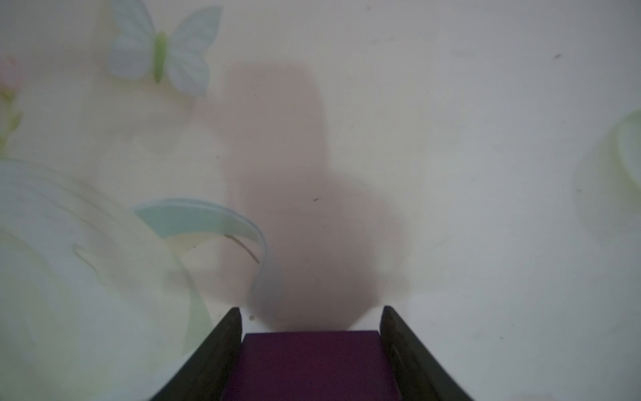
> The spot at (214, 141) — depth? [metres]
~0.094 m
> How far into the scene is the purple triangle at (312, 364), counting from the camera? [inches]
~3.3 in
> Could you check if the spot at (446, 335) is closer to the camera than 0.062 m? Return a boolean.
false
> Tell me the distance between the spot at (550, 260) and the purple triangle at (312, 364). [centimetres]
~11.3 cm
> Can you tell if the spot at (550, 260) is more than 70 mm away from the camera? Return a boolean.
true
